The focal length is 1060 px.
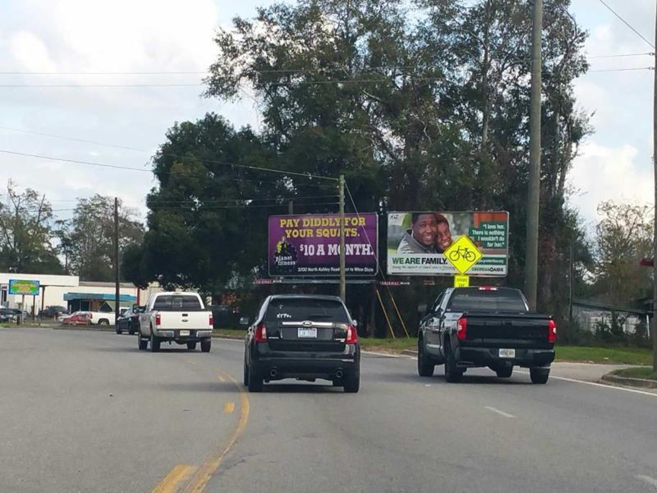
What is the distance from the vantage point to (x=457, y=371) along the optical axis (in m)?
21.7

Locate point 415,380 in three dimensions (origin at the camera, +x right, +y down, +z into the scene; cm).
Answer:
(187, 288, 2288)

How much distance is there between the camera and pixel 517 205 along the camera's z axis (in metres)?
55.9

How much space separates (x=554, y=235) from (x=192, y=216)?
2141cm

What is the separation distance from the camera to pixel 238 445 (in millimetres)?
12102

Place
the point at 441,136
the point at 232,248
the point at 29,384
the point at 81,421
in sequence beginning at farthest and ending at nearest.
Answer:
the point at 232,248
the point at 441,136
the point at 29,384
the point at 81,421

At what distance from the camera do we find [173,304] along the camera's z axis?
34.0 metres

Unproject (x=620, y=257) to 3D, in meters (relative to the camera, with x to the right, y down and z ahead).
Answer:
(20.30, 0.78, 73.69)

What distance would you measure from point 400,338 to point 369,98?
13987mm

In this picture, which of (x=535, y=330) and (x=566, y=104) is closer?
(x=535, y=330)

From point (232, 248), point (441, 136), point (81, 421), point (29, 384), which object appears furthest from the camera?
point (232, 248)

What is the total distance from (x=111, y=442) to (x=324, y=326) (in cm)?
658

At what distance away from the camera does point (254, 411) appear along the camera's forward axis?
1563 cm

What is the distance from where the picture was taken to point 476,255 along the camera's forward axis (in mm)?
45281

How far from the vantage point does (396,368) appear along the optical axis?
1114 inches

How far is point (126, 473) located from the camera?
10.2 meters

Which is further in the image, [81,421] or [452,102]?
[452,102]

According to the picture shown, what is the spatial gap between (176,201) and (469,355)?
43.6 meters

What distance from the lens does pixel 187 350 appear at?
36.3 metres

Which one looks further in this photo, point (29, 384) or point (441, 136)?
point (441, 136)

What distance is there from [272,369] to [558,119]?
41.2 meters

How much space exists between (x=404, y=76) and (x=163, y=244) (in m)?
17.4

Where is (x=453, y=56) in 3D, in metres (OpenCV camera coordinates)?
(6.70, -10.21, 56.94)
